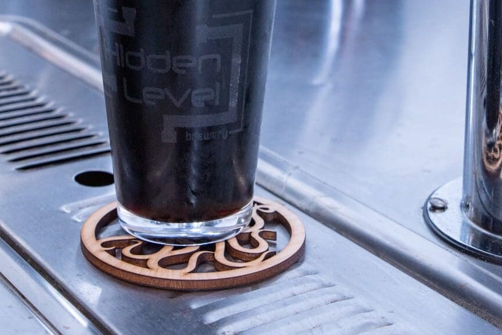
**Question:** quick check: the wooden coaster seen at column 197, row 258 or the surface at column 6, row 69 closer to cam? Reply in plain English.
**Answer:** The wooden coaster seen at column 197, row 258 is in front.

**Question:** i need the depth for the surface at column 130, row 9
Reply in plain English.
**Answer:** About 27.7 in.

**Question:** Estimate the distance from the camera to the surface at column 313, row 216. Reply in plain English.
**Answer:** Its depth is about 31.8 in.

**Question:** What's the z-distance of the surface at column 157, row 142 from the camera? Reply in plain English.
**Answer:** 28.4 in or so.

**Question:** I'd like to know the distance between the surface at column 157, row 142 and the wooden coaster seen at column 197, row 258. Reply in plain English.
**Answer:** I get 2.1 in.

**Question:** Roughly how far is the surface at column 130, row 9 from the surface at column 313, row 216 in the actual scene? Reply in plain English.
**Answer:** approx 6.4 in

